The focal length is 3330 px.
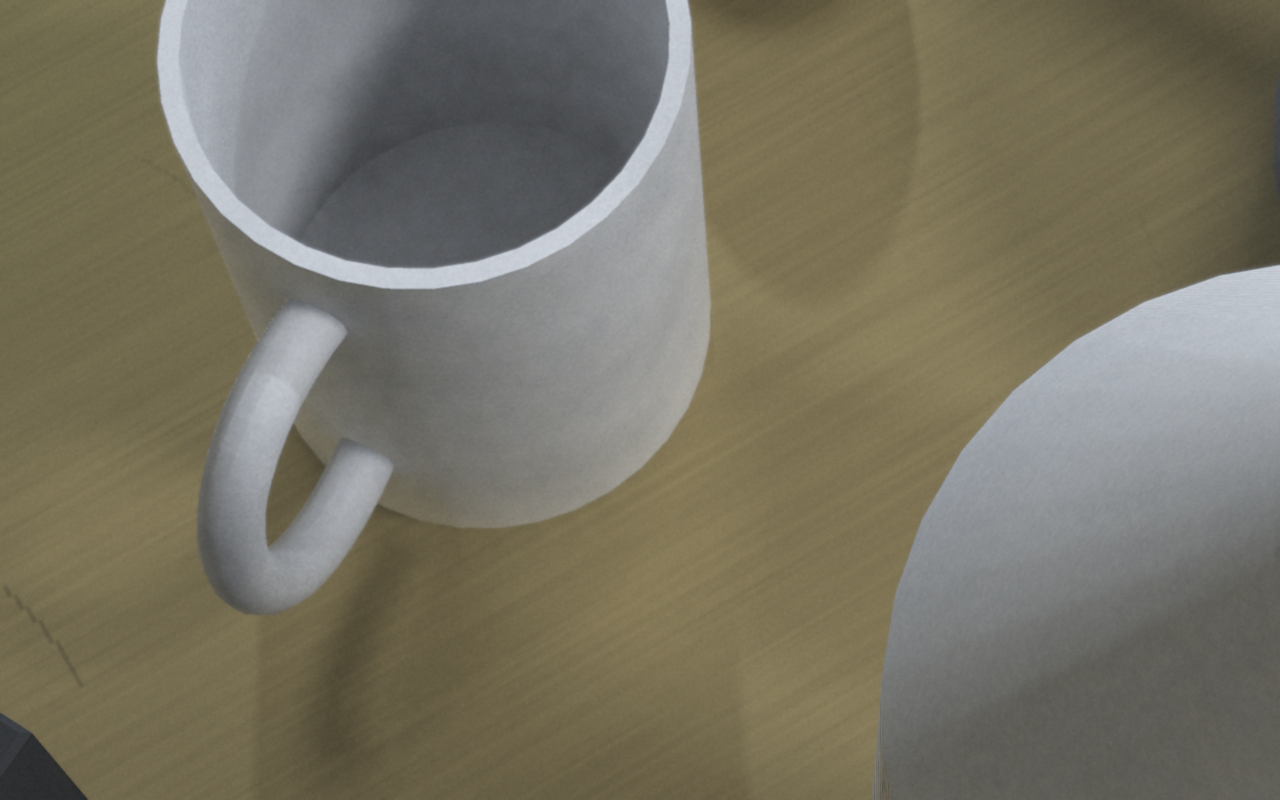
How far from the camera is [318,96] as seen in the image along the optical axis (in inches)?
21.31

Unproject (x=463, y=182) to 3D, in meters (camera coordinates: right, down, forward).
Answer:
(-0.030, -0.037, 0.572)

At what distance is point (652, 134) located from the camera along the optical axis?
0.462m

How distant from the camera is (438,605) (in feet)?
1.802

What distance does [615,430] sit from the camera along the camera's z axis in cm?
53.2

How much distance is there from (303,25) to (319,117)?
0.098 feet

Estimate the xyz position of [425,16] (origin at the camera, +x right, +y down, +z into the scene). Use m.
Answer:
(-0.035, -0.062, 0.536)

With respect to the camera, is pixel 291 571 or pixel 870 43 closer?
pixel 291 571

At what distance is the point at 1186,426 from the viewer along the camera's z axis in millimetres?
269

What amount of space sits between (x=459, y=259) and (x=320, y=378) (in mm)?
67

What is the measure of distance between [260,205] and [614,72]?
0.061 m

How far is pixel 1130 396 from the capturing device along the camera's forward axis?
0.285m

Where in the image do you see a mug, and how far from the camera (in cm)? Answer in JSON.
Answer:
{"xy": [431, 184], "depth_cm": 57.2}

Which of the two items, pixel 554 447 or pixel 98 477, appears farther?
pixel 98 477

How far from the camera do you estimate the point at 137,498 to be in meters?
0.558

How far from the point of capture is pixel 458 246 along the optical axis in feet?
1.861
